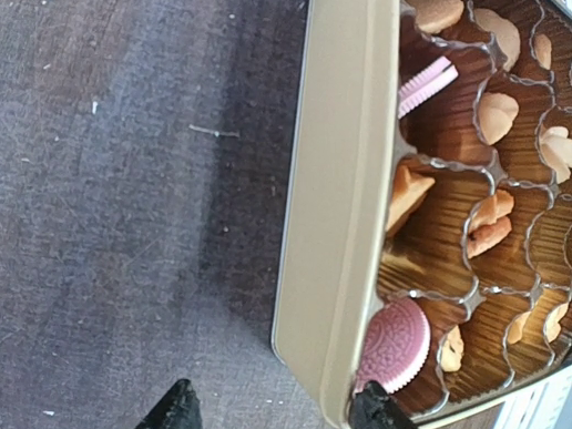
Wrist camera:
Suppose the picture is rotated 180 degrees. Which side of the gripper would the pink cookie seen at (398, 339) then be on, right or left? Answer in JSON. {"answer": "left"}
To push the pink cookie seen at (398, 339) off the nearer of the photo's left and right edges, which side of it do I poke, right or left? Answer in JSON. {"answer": "left"}
